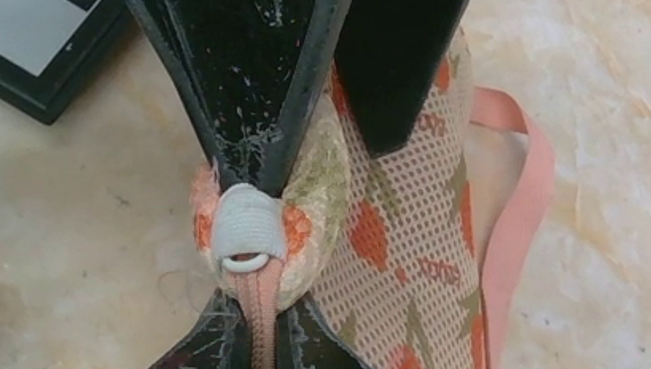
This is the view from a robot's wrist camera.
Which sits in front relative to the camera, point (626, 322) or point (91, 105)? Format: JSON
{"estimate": "point (91, 105)"}
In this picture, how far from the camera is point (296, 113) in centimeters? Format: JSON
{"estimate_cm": 12.6}
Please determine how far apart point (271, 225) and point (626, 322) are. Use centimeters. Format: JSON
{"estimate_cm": 27.3}
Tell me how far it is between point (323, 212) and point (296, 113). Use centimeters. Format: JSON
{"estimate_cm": 2.2}
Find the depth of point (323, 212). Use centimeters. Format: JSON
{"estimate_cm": 13.7}
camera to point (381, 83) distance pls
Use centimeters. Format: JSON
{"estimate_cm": 20.2}
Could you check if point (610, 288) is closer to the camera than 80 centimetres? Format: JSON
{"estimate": true}
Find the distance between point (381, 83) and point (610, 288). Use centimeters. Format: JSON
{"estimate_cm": 20.7}
